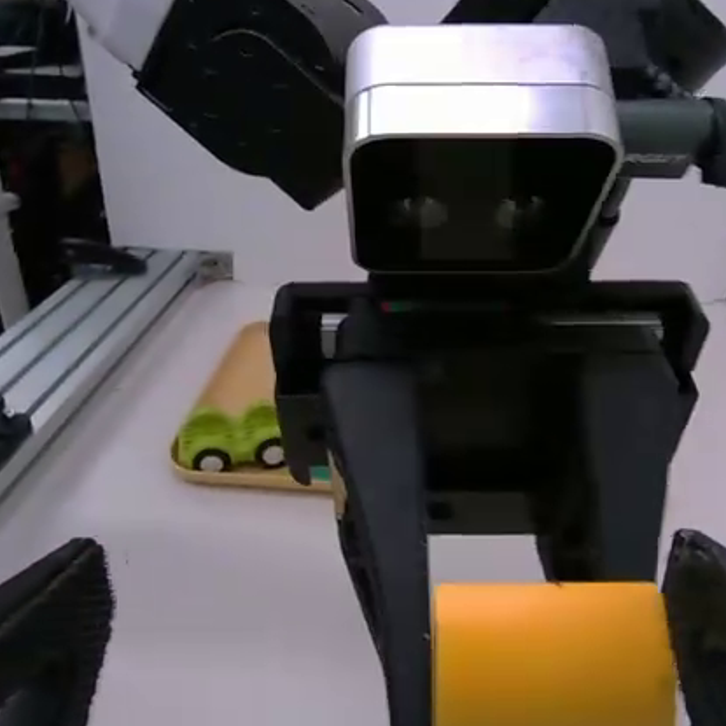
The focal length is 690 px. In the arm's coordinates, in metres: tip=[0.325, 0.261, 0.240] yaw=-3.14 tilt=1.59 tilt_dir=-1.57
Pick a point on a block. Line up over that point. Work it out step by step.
Block: at (553, 660)
Spot straight below the gripper: (381, 712)
Gap right in the image ≈ 0.020 m
Gap up in the image ≈ -0.013 m, ignoring height (the point only appears above the landing spot because of the viewpoint)
Image right, in the arm's axes = (cos(yaw), sin(yaw)) = (cos(-3.14), sin(-3.14)) = (-1.000, -0.002)
Image up, in the arm's axes = (-sin(yaw), cos(yaw)) = (0.002, -1.000)
Move = gap right · image right + gap up · image up = 0.020 · (-1.000, -0.002) + (-0.013) · (0.002, -1.000) = (-0.020, 0.013) m
Target = tip + move = (0.325, 0.261) + (-0.020, 0.013) = (0.305, 0.274) m
Length of the move = √((-0.020)² + 0.013²) = 0.024 m
Lined up already (within 0.02 m)? 0.024 ≥ 0.02, so no
